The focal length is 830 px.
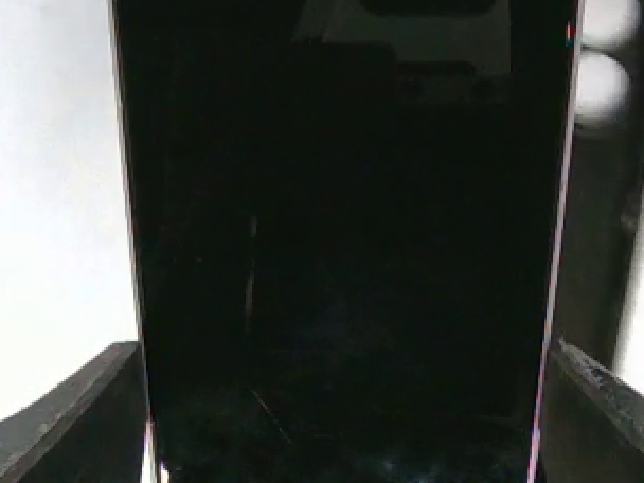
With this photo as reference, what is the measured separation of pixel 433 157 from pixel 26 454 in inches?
2.91

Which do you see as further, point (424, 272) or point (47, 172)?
point (47, 172)

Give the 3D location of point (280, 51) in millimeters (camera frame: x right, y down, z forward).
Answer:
(-6, -29, 129)

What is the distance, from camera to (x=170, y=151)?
0.444 feet

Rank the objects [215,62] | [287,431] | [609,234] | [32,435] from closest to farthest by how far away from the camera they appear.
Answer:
1. [32,435]
2. [215,62]
3. [287,431]
4. [609,234]

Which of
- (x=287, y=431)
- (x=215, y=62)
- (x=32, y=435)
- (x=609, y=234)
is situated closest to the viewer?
(x=32, y=435)

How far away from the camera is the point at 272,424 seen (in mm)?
150

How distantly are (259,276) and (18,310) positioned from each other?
129 mm

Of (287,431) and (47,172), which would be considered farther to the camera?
(47,172)

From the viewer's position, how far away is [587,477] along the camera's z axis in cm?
11.6

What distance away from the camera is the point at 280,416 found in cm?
14.9

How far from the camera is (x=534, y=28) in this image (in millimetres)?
124

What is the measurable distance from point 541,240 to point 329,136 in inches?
1.53

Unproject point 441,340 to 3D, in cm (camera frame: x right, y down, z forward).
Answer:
(2.1, 1.7, 14.3)

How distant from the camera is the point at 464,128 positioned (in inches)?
5.13

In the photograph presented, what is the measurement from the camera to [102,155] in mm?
228

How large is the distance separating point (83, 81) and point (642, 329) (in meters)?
0.166

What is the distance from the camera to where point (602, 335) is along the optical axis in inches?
8.89

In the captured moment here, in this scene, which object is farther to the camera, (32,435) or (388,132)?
(388,132)

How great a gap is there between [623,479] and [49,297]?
7.20 inches

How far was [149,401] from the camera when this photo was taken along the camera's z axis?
144 mm

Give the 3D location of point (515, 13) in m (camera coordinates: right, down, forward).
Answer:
(0.029, -0.034, 0.124)
